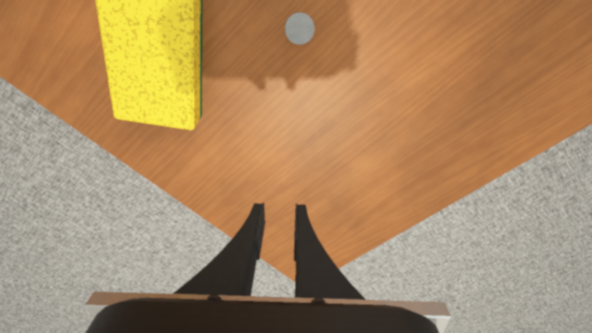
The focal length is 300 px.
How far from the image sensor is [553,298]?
4.965 ft

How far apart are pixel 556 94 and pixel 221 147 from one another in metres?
0.278

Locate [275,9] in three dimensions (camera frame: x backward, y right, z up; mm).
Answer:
(-209, -14, 108)

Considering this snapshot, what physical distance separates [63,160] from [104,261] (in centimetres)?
52.6

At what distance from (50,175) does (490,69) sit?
1365 millimetres

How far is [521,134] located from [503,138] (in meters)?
0.014

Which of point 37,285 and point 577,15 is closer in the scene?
point 577,15

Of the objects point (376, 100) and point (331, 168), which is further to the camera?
point (331, 168)

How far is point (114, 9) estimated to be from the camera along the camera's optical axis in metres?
0.186

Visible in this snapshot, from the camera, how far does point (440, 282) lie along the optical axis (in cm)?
144.3

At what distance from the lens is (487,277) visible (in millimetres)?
1427

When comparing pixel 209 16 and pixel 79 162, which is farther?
pixel 79 162

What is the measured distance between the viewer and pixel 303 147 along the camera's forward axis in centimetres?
26.7

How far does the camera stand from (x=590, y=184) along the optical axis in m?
1.140

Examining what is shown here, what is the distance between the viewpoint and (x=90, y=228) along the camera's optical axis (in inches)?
49.10

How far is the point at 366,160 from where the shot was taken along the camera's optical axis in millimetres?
274

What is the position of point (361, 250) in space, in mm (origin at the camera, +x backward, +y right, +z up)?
(-336, 72, -93)
